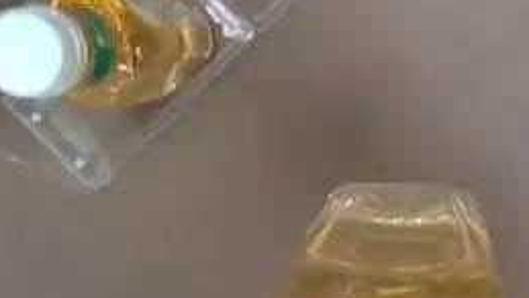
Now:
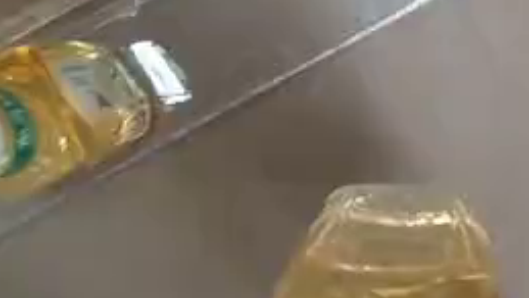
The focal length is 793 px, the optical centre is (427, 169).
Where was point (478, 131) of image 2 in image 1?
out of view
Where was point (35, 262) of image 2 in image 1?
[149, 189]
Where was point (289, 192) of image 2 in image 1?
[345, 77]
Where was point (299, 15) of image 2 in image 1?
out of view
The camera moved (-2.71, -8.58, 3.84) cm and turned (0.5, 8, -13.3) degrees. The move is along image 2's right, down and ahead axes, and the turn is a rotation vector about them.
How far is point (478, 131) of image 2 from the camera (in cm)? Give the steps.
Match in image 1: out of view, so can't triangulate
Depth ≈ 45.2 cm
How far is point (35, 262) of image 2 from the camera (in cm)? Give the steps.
Match in image 1: (149, 189)
Lens distortion: small
Corrected for the turn = (149, 189) rotated by (-0.5, -8, 13.3) degrees = (21, 115)
Parallax in y = 115 - 262 = -147 px
Pixels from centre = 115 - 169 = -54 px
Depth = (focal length * move down - pixels from centre * move ahead) / parallax = (793 * (-8.58) - (-54) * 3.84) / (-147) = (-6803.94 - (-207.36)) / (-147) = -6596.58 / (-147) = 44.9 cm
